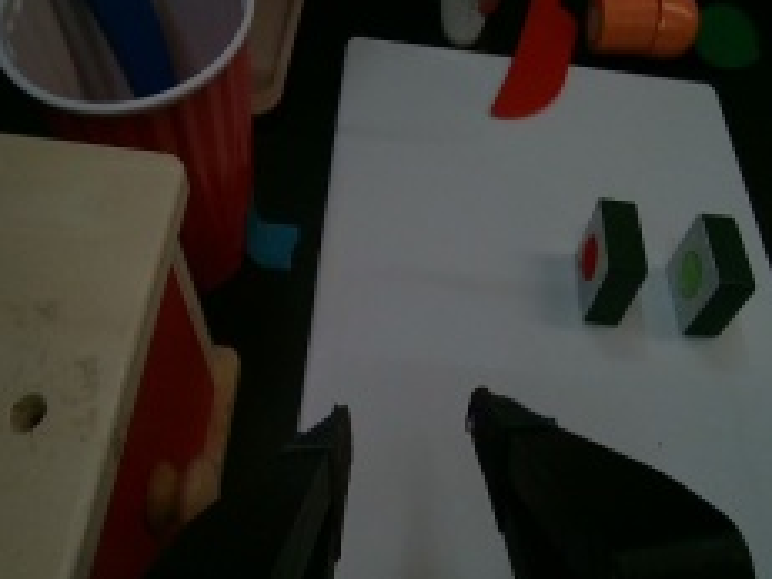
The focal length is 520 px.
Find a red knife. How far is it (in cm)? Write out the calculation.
Position in the image: (536, 78)
Endpoints: (526, 23), (574, 38)
Apparent size = sqrt((574 - 526)^2 + (38 - 23)^2) = 50 px
True size ≈ 3.5 cm
Distance from the camera = focal length * true size / apparent size = 520 * 3.5 / 50 = 36.4 cm
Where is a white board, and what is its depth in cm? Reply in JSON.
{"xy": [452, 232], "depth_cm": 29.3}
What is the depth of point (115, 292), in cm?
14.6
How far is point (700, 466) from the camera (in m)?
0.247
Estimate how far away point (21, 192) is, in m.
0.156
